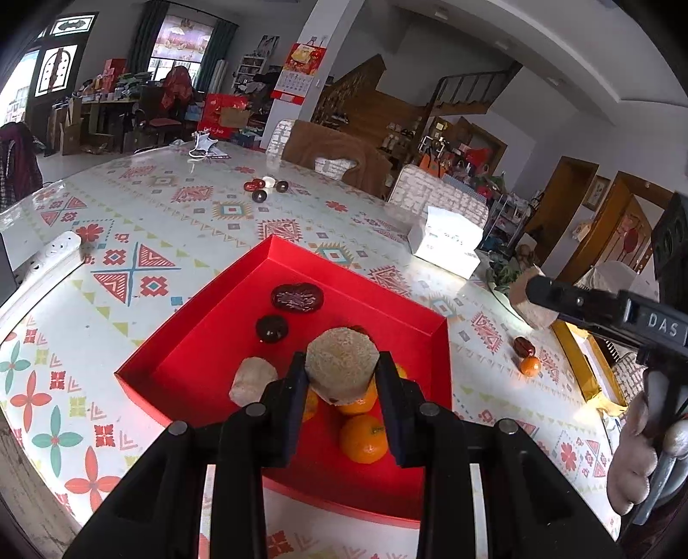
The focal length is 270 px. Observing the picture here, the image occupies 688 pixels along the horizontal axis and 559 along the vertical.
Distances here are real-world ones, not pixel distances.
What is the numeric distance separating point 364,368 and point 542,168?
16.563 feet

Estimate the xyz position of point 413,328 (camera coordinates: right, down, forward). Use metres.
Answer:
(0.087, 0.047, 0.317)

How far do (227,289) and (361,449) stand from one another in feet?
0.62

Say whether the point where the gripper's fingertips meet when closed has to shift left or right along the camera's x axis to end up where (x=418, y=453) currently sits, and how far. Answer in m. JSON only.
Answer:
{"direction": "right", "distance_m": 0.022}

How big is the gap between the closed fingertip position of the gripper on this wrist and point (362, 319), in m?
0.17

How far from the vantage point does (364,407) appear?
0.591 ft

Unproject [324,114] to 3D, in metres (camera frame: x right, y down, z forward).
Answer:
(-0.247, -2.387, 3.026)

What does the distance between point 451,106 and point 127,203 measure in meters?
5.12

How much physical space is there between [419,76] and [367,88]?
103.3cm

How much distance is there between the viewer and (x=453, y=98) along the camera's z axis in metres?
3.52

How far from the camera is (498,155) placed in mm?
3735

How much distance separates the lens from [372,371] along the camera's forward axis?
10.9 centimetres

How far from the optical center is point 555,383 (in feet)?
1.14

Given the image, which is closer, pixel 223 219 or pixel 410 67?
pixel 223 219

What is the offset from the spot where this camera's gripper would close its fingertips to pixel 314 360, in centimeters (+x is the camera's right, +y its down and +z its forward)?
(-1.2, -0.5, -2.2)

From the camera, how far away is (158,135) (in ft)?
7.12

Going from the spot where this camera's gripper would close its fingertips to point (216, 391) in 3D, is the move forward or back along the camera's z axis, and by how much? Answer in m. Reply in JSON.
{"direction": "forward", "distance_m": 0.039}

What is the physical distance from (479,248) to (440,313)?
154.36 inches

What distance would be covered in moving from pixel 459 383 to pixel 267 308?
9.13 inches

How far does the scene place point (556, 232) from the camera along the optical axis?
8.440 feet

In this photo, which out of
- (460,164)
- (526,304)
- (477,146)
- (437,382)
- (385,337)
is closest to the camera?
(526,304)

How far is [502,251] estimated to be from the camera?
3.48 metres

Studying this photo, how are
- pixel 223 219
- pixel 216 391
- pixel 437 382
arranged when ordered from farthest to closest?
pixel 223 219
pixel 437 382
pixel 216 391

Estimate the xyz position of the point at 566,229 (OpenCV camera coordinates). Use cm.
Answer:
(274.8, -74.1, 233.0)

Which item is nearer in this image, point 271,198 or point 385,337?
point 385,337

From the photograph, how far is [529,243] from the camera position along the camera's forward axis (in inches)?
125.16

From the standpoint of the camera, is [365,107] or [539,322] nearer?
[539,322]
